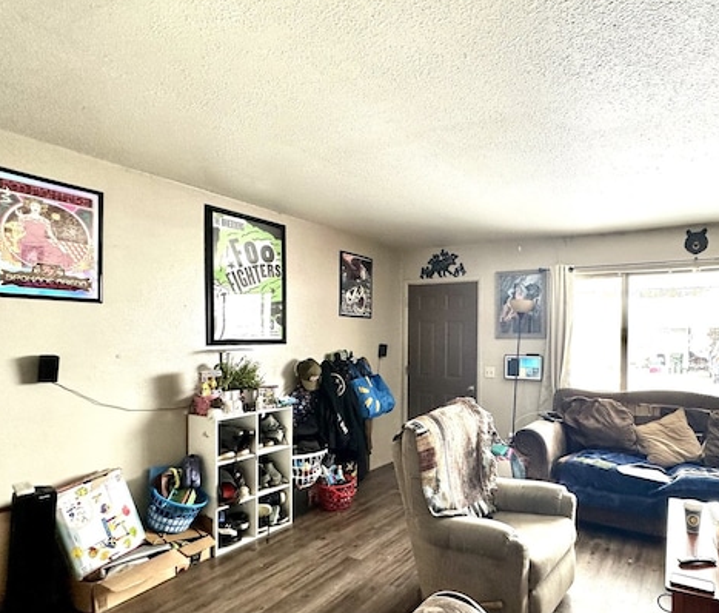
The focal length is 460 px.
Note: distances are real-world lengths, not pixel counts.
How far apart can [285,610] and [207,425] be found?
50.5 inches

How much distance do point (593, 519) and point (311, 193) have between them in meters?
3.24

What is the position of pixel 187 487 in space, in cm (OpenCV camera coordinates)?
(-110, 118, 299)

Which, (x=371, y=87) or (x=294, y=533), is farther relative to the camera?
(x=294, y=533)

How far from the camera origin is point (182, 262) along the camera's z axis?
3.33 metres

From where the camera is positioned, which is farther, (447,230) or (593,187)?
(447,230)

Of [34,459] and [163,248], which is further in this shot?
[163,248]

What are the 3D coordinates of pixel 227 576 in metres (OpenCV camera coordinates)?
(-0.79, 1.63, 2.72)

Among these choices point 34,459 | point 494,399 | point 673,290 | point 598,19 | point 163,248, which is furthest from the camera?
point 494,399

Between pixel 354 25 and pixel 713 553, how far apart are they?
2580 mm

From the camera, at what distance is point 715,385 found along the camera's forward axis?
372 centimetres

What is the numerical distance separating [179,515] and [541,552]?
84.1 inches

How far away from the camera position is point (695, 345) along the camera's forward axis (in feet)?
12.6

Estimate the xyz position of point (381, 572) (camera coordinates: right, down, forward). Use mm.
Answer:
(135, 1641, 2696)

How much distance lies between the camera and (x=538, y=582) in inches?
76.8

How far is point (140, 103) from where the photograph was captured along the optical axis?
219cm

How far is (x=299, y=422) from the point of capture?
3963 millimetres

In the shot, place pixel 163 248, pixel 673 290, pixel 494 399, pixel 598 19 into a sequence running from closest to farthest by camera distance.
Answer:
pixel 598 19, pixel 163 248, pixel 673 290, pixel 494 399

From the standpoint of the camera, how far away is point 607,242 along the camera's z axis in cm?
432

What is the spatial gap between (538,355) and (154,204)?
143 inches

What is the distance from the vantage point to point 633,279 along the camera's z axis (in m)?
4.19

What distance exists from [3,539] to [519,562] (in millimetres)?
2549

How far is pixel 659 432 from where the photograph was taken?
3.50 metres
